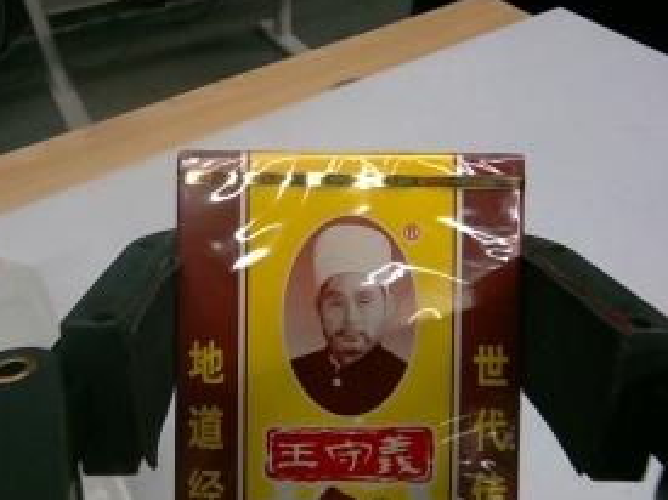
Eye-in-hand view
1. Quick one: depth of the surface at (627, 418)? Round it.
7 cm
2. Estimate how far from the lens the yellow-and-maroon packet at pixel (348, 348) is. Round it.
9 cm
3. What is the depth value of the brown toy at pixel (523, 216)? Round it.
not in frame
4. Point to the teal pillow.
can't see any teal pillow
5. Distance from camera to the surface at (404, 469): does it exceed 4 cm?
yes
